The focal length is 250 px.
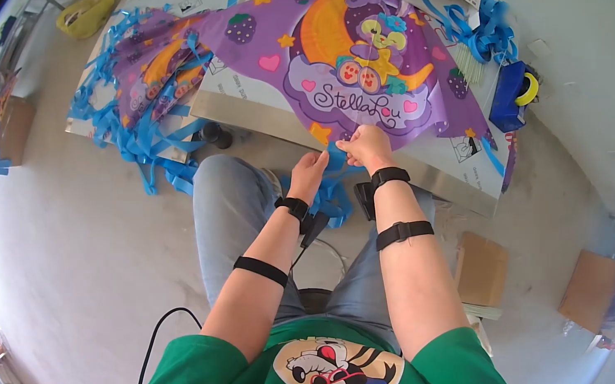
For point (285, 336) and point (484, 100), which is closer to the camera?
point (285, 336)

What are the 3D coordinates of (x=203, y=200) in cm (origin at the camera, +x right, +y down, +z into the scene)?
(-20.3, 1.3, 46.4)

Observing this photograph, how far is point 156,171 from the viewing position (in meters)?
0.903

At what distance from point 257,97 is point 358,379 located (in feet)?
1.664

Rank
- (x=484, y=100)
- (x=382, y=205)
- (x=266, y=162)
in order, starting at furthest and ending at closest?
(x=266, y=162) > (x=484, y=100) > (x=382, y=205)

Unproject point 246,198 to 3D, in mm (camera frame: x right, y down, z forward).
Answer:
(-121, 12, 496)

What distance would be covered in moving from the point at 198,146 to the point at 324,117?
57.4 centimetres

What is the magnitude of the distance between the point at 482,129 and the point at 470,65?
181 mm

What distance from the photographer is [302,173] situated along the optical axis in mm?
473

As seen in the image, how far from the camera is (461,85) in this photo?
20.16 inches

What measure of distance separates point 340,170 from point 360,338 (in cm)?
33.8

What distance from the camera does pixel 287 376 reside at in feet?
0.690

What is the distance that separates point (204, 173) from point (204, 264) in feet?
0.581

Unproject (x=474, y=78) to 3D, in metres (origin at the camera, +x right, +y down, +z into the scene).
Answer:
(0.426, -0.313, 0.513)

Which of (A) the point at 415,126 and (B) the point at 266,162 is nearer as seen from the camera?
(A) the point at 415,126

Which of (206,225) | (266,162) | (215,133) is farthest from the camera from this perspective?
(266,162)

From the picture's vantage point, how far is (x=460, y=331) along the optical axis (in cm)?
20.6

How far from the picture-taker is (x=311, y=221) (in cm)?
46.5

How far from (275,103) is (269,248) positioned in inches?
11.37

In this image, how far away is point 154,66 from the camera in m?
0.761

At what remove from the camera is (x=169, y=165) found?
0.887m

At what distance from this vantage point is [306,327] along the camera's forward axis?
1.314 feet

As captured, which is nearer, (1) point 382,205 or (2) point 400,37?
(1) point 382,205
